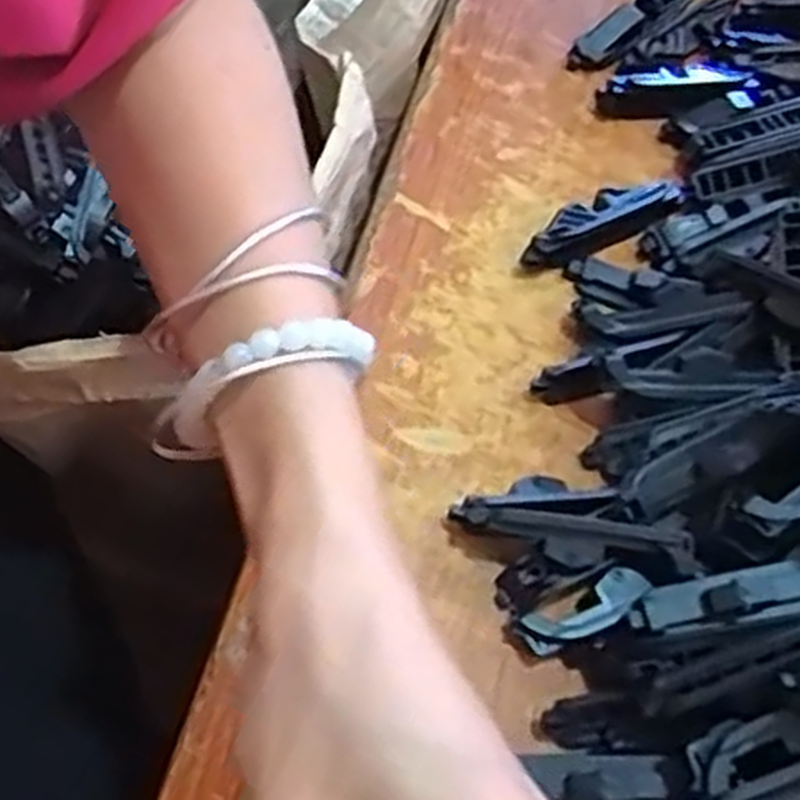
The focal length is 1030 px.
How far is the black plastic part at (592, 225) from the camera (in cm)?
44.0
